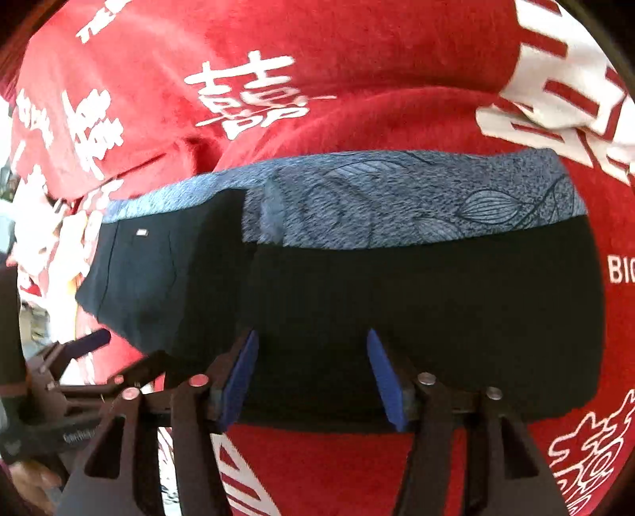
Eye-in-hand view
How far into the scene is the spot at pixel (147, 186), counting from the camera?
About 32.6 centimetres.
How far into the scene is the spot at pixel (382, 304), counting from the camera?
About 12.5 centimetres.
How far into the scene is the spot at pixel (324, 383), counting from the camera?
About 12.1 centimetres.
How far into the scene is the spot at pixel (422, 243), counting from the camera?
About 12.7 centimetres.
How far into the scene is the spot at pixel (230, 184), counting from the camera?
About 20.1 centimetres.
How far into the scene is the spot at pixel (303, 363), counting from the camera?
About 12.6 centimetres.
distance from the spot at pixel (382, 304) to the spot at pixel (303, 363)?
Roughly 5.3 centimetres.
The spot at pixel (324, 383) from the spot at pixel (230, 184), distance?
They're about 17.8 centimetres apart.
